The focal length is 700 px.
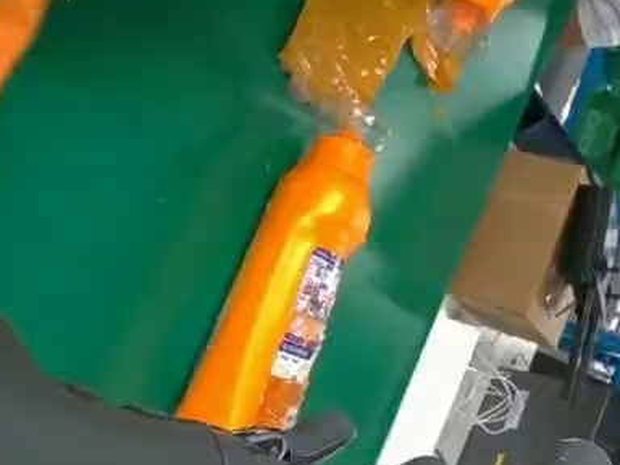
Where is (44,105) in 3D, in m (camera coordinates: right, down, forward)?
(-0.132, -0.063, 0.392)

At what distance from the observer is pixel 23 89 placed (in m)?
0.382

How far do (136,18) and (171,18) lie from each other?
0.087ft

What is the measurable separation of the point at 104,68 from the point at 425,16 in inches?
13.46

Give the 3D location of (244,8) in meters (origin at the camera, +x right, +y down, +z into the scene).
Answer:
(-0.040, -0.146, 0.491)

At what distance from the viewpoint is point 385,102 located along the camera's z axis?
0.662 meters

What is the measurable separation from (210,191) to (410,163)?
28.5cm

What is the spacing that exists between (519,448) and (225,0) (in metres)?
0.810

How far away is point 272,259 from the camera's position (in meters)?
0.506

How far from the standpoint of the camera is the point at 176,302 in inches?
19.80

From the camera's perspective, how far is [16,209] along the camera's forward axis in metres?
0.393

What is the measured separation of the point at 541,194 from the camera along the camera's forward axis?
861 millimetres

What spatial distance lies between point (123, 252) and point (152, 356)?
3.22 inches

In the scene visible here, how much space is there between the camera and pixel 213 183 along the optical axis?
50.6 centimetres

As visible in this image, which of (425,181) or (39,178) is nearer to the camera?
(39,178)

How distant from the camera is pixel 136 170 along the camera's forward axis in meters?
0.449

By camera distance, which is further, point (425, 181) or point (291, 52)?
point (425, 181)

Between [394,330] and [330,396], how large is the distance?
124 millimetres

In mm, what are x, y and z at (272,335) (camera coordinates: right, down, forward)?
(-25, 72, 494)

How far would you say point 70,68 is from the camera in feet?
1.311
